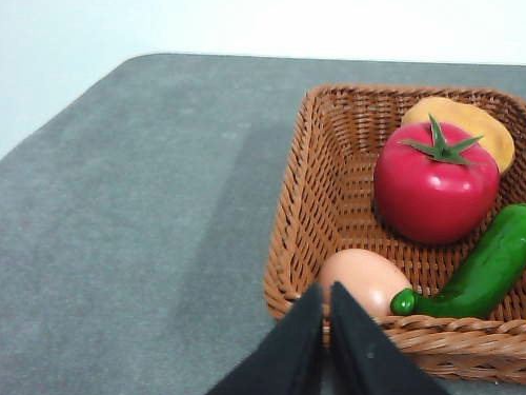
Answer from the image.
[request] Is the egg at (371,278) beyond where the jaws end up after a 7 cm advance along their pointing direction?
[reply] yes
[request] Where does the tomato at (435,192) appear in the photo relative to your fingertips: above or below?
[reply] above
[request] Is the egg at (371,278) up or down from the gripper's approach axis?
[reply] down
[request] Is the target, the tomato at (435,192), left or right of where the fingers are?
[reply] right
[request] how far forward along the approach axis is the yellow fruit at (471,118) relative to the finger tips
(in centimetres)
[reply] about 26.5 cm
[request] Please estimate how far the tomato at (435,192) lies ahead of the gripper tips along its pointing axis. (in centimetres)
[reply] about 16.4 cm
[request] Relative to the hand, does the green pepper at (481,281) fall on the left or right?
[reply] right
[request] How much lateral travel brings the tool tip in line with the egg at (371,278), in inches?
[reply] 0.9 in to the right
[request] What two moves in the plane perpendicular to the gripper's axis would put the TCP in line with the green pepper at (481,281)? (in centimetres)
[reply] 8.6 cm to the right; 7.6 cm down
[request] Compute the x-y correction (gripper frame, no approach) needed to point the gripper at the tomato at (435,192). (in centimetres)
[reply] 6.5 cm to the right; 3.6 cm down
